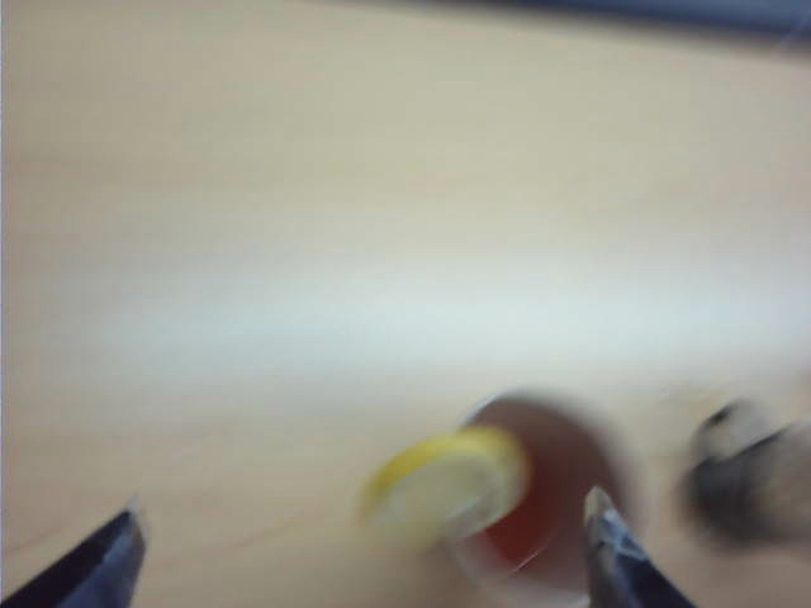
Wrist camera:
Operator: How far away along the pointing direction is the lemon slice at (442, 483) from the gripper fingertips, in metres? No need to be exact. Tell me briefly.
Robot: The lemon slice at (442, 483): 0.07 metres.
Operator: The gripper must shift which way to line up with the lemon slice at (442, 483), left or right? Tell me briefly.
Robot: Right for the lemon slice at (442, 483).
